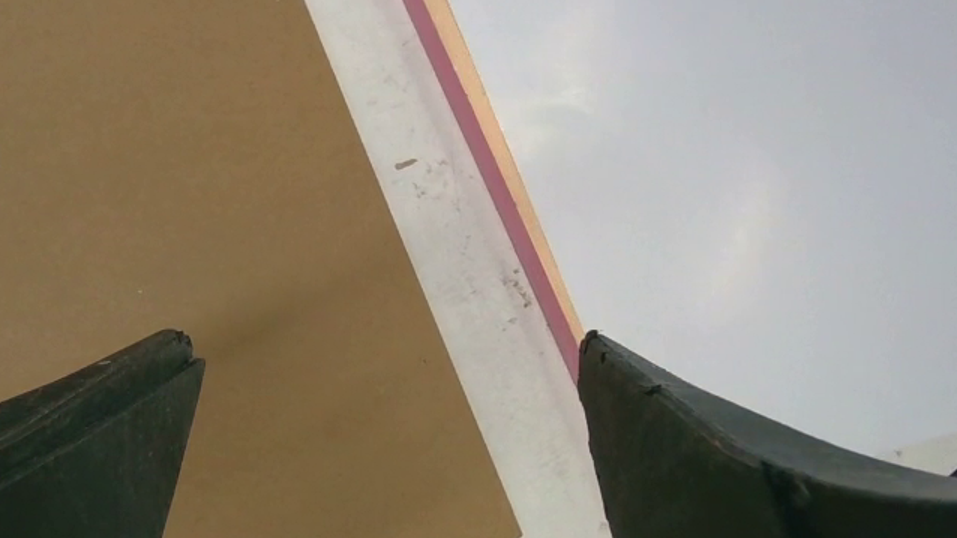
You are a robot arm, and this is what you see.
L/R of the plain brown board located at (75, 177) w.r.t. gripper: left
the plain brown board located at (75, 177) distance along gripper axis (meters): 0.14
